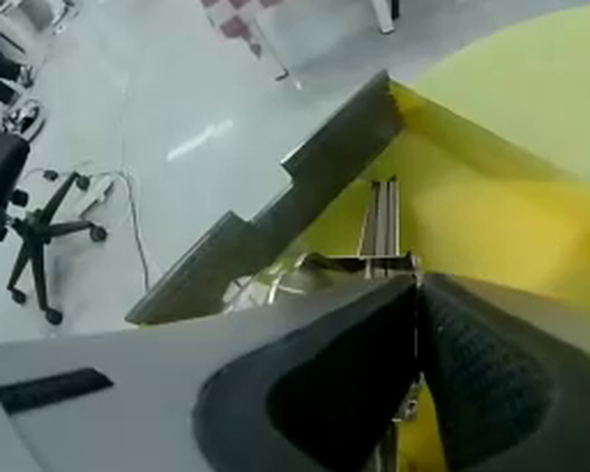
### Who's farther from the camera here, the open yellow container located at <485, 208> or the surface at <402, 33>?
Of the open yellow container located at <485, 208> and the surface at <402, 33>, the one sitting further away is the surface at <402, 33>.

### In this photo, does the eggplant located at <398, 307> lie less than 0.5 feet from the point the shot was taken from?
This image doesn't seem to have an eggplant in it.

